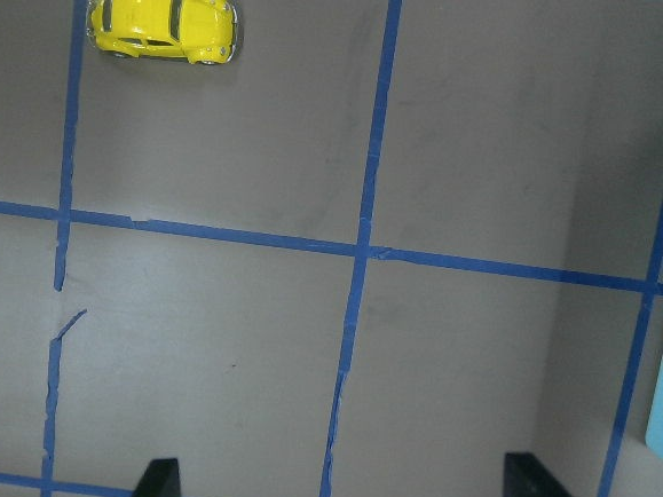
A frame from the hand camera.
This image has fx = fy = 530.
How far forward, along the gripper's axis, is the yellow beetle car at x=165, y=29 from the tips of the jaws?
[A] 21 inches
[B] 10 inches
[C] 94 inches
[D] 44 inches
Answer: [B]
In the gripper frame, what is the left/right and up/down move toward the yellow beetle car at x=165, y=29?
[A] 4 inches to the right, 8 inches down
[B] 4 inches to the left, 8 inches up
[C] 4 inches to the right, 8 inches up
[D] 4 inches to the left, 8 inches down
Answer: [B]
